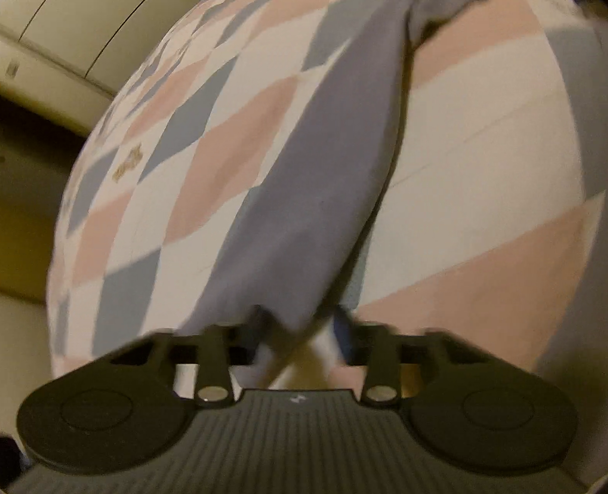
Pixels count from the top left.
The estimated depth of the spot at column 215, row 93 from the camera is 0.314 meters.
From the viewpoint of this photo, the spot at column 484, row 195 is 0.121 meters away.
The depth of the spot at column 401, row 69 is 0.156 meters.
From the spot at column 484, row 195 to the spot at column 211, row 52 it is 0.476 meters.
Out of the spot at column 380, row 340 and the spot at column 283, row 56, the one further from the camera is the spot at column 283, row 56.
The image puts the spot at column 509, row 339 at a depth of 0.096 meters.
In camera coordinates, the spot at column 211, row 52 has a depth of 0.389 meters.
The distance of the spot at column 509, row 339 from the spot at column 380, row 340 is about 0.065 meters.
